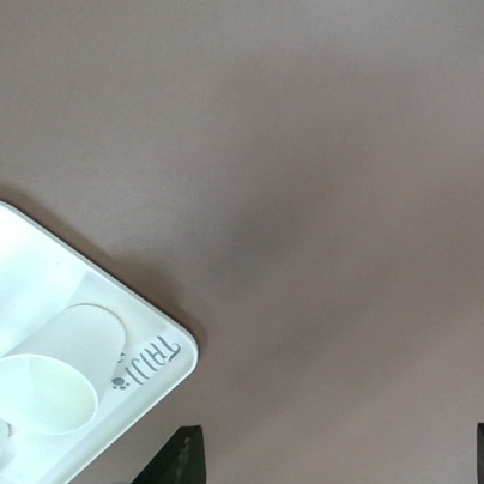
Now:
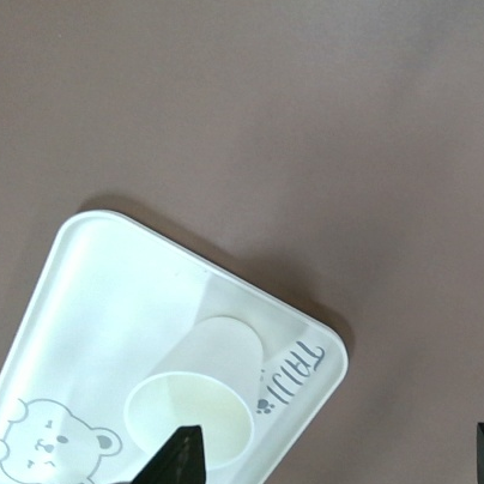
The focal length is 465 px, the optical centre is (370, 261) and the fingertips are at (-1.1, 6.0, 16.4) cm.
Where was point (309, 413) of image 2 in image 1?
[158, 396]
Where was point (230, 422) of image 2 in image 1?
[81, 397]
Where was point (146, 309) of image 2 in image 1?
[22, 288]
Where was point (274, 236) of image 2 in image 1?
[150, 249]
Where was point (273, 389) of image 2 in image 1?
[131, 371]
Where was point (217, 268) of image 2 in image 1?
[93, 267]
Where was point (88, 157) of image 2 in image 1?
out of view
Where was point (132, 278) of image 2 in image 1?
[12, 260]
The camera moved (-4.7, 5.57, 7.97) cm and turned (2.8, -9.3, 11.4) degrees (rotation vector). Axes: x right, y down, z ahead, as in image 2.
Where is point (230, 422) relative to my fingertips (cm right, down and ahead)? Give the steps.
Match in image 1: (81, 397)
Lens distortion: small
With the camera's turn undone = (81, 397) rotated by (-2.8, 9.3, -11.4) degrees = (204, 455)
Parallax in y = 455 − 422 = 33 px
Pixels from centre = 455 − 261 = 194 px
Depth = (focal length × move down − pixels from centre × move ahead) / parallax = (465 × 5.57 − 194 × 7.97) / 33 = (2590.05 − 1546.18) / 33 = 1043.87 / 33 = 31.6 cm
Right of the camera = (x − centre x) × depth / focal length = (230 − 370) × 31.6 / 465 = -9.5 cm
Down from the camera = (y − centre y) × depth / focal length = (422 − 261) × 31.6 / 465 = 10.9 cm
Offset = (right, down, depth) − fingertips = (-9.5, 10.9, 31.6) − (-1.1, 6.0, 16.4) = (-8.4, 4.9, 15.2) cm
Between the fingers? no
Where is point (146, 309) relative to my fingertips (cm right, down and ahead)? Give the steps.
Match in image 1: (22, 288)
Lens distortion: small
With the camera's turn undone = (22, 288) rotated by (-2.8, 9.3, -11.4) degrees = (138, 362)
Parallax in y = 362 − 309 = 53 px
Pixels from centre = 362 − 261 = 101 px
Depth = (focal length × move down − pixels from centre × move ahead) / parallax = (465 × 5.57 − 101 × 7.97) / 53 = (2590.05 − 804.97) / 53 = 1785.08 / 53 = 33.7 cm
Right of the camera = (x − centre x) × depth / focal length = (146 − 370) × 33.7 / 465 = -16.2 cm
Down from the camera = (y − centre y) × depth / focal length = (309 − 261) × 33.7 / 465 = 3.5 cm
Offset = (right, down, depth) − fingertips = (-16.2, 3.5, 33.7) − (-1.1, 6.0, 16.4) = (-15.1, -2.5, 17.3) cm
Between the fingers? no
